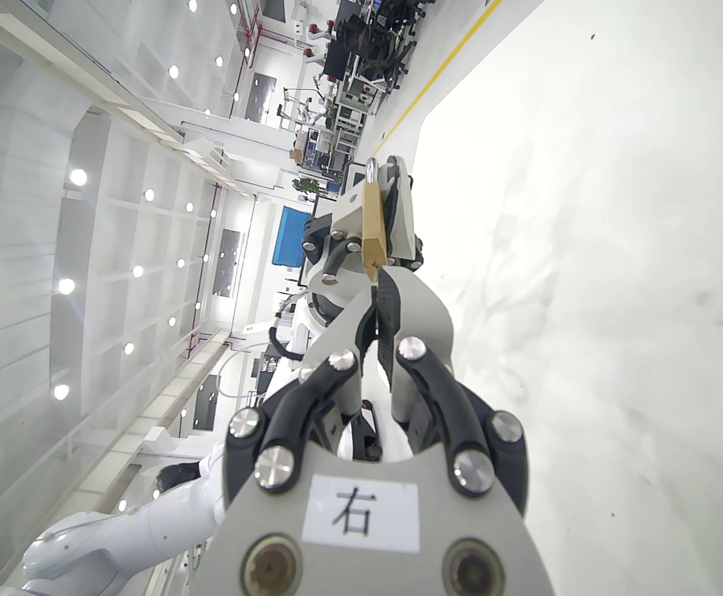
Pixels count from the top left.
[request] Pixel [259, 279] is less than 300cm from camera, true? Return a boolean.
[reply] false
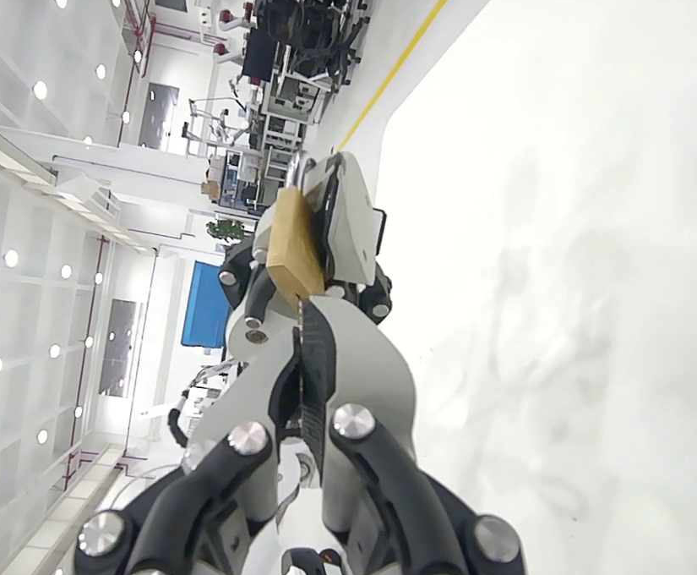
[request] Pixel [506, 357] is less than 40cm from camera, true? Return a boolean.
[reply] true
